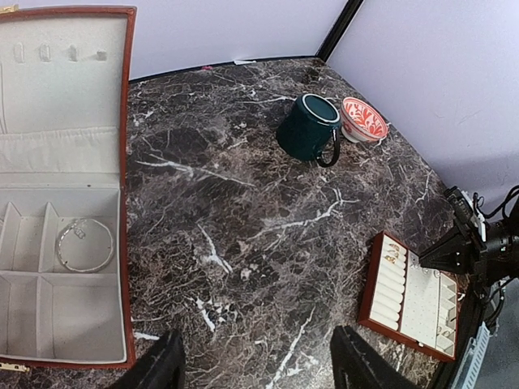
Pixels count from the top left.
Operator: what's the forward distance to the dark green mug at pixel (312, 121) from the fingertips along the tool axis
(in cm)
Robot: 35.5 centimetres
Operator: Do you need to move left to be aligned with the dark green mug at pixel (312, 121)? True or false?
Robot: false
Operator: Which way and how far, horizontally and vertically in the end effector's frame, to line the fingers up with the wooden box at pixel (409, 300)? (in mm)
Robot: right: 233 millimetres, down: 200 millimetres
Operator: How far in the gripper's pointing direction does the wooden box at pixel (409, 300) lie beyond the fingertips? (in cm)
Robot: 19.7 centimetres
